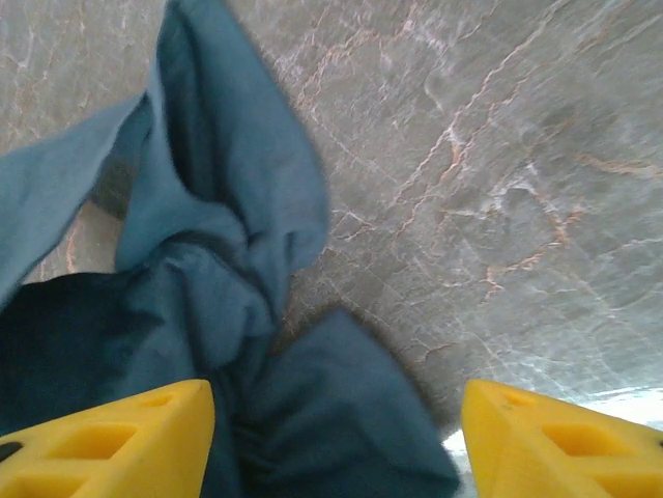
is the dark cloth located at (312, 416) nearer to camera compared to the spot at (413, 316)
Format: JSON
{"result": false}
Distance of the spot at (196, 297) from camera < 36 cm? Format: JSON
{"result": true}
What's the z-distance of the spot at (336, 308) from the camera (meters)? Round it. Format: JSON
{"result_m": 0.20}
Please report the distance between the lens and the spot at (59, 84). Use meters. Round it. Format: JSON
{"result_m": 0.26}
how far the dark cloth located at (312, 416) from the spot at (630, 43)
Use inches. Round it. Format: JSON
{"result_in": 8}
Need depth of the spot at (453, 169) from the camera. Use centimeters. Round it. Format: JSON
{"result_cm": 16}
